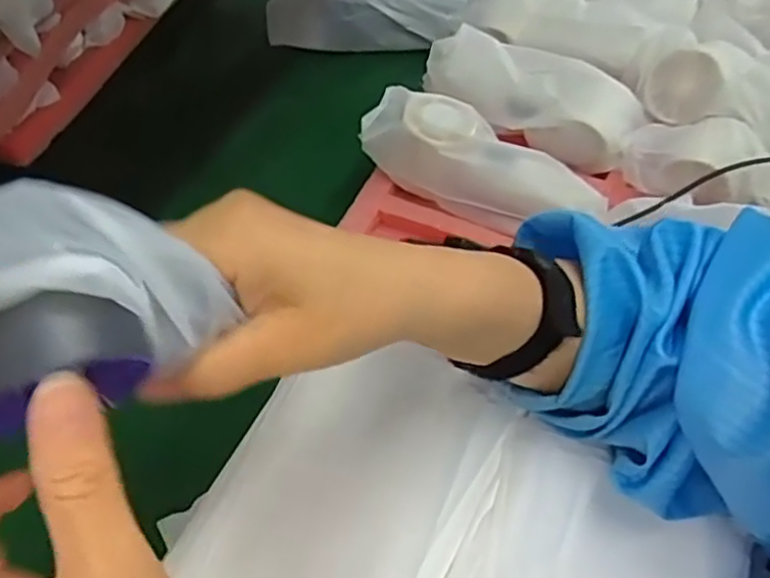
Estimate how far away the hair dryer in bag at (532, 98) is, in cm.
52.6
